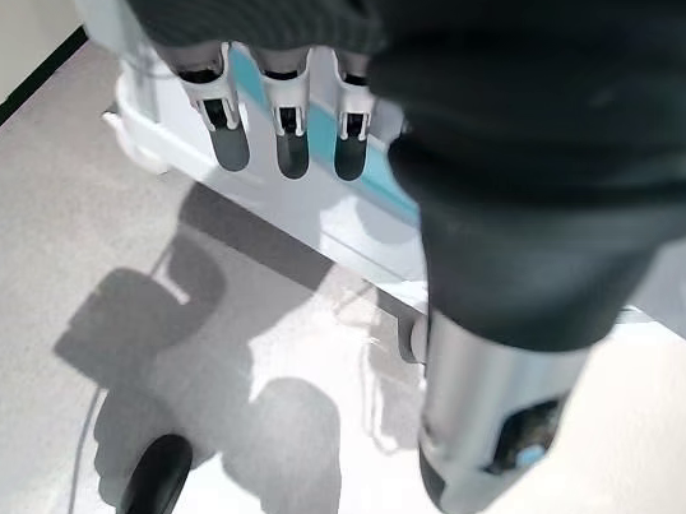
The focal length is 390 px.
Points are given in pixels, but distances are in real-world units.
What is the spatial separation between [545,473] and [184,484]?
64.5 centimetres

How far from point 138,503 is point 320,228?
41.2 centimetres

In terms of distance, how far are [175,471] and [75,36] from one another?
67.5 centimetres

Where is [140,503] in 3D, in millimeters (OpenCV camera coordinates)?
(-253, 308, 466)

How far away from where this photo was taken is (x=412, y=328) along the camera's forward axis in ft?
2.373

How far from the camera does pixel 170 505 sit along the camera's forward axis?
489 mm

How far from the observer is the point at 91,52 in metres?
0.638

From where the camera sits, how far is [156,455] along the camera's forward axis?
1.678 feet

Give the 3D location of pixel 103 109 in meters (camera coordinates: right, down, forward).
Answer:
(-0.385, -0.238, 0.625)

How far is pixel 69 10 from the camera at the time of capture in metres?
0.577

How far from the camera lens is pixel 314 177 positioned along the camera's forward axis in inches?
15.39

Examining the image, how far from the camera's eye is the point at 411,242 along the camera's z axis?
41.3cm

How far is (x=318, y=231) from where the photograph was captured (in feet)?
1.601

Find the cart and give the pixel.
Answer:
(344, 211)
